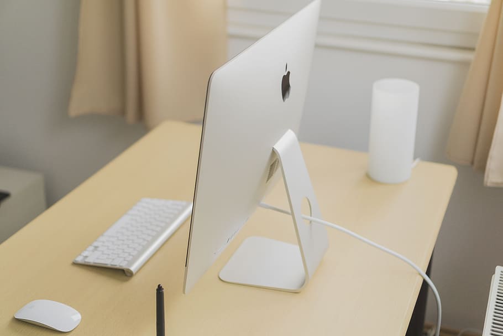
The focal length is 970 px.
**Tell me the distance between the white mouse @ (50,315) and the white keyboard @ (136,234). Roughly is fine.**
Taking depth into account, the white mouse @ (50,315) and the white keyboard @ (136,234) are 0.3m apart.

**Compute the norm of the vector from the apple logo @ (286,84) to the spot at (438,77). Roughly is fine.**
The actual distance between the apple logo @ (286,84) and the spot at (438,77) is close to 0.8m.

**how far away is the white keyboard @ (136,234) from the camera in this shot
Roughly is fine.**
The camera is separated from the white keyboard @ (136,234) by 1.9m.

